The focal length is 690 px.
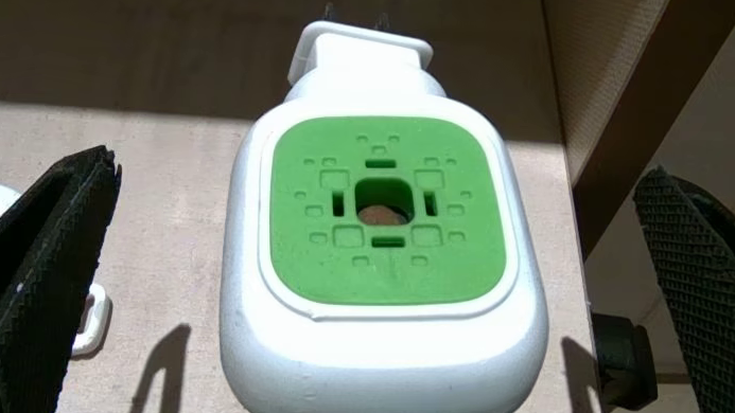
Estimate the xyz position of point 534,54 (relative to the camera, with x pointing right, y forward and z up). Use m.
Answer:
(0.062, 0.258, 0.057)

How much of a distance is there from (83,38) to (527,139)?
6.56 inches

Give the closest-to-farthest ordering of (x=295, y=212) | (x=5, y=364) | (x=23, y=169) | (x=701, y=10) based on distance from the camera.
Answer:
(x=5, y=364) → (x=295, y=212) → (x=701, y=10) → (x=23, y=169)

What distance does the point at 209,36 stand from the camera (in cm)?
25.4

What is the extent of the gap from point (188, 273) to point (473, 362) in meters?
0.121

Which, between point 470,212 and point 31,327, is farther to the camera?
point 470,212

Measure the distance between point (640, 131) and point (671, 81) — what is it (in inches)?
0.78

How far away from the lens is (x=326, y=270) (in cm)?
10.4

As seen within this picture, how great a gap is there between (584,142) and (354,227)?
127mm

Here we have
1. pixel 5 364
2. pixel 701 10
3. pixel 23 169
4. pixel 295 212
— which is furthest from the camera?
pixel 23 169

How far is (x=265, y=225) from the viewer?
0.108 metres

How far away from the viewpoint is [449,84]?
0.810ft

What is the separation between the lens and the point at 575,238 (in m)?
0.212

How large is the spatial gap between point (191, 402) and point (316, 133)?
3.69 inches

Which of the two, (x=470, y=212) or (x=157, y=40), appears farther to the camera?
(x=157, y=40)

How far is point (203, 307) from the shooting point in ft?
0.639

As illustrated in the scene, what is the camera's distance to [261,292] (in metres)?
0.102

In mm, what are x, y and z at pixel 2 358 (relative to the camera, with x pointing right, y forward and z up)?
(-41, 73, -17)

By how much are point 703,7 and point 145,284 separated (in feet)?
0.535

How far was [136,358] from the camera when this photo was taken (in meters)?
0.183

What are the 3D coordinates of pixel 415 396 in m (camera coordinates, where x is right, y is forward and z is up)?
(0.007, 0.100, -0.027)

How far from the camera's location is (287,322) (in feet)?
0.329

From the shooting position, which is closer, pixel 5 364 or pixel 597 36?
pixel 5 364
